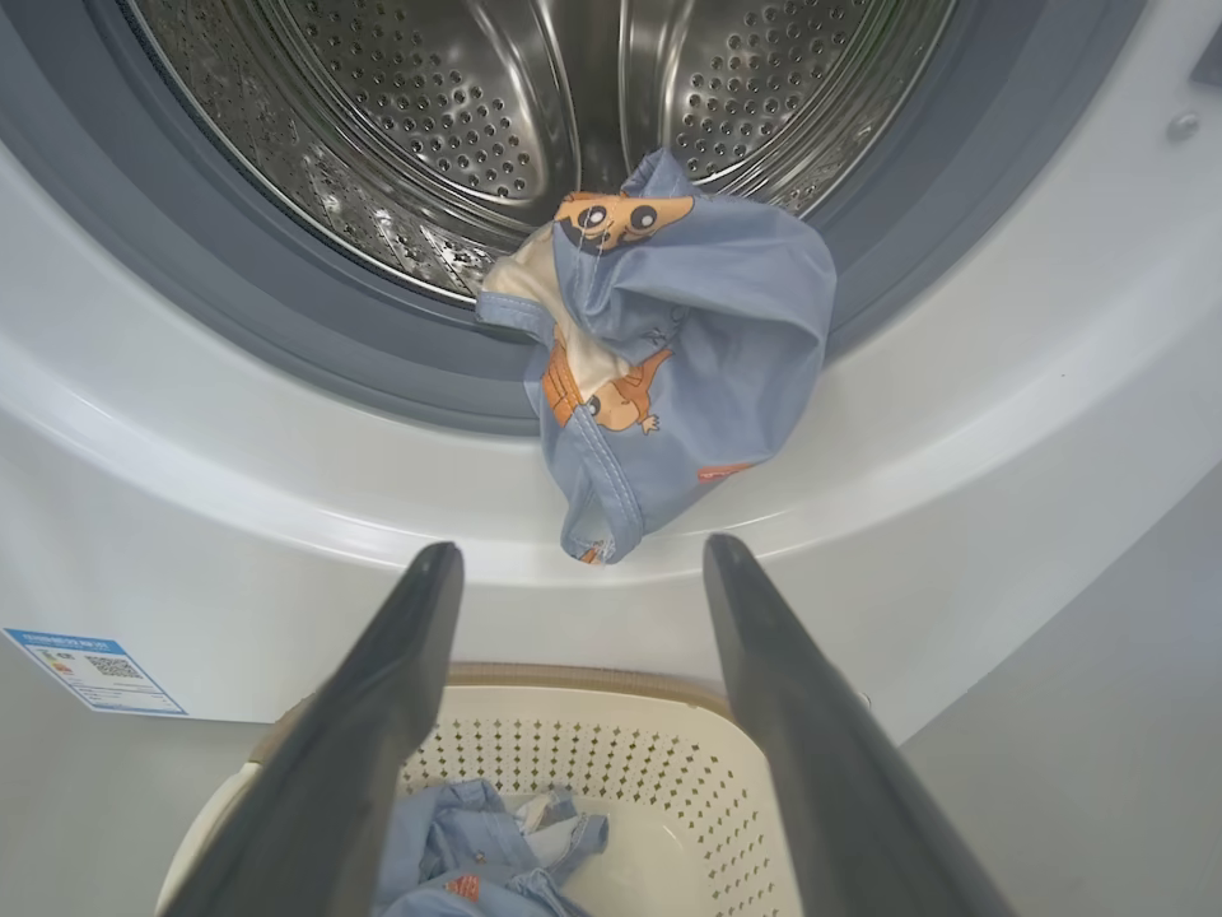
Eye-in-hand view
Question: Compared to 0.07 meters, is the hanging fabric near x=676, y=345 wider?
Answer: Yes.

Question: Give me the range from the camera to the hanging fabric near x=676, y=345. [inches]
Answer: ~8.3 inches.

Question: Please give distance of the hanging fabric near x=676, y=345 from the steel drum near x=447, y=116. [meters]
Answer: ~0.396 meters.

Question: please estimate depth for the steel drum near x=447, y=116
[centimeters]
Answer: ~49.6 centimeters.

